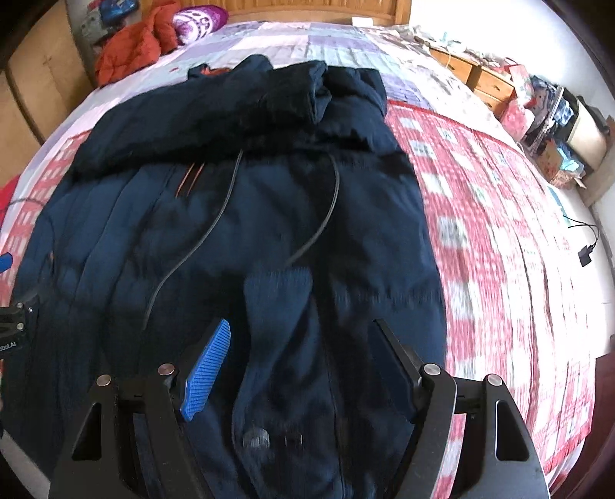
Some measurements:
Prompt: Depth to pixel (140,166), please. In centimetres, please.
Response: approx. 25.1 centimetres

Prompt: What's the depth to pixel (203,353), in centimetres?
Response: approx. 8.0 centimetres

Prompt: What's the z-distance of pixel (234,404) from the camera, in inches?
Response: approx. 4.9 inches

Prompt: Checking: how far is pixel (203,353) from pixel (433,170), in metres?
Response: approx. 0.330 metres

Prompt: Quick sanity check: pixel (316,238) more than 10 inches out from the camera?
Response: no

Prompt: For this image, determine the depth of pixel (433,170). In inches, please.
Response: approx. 10.7 inches

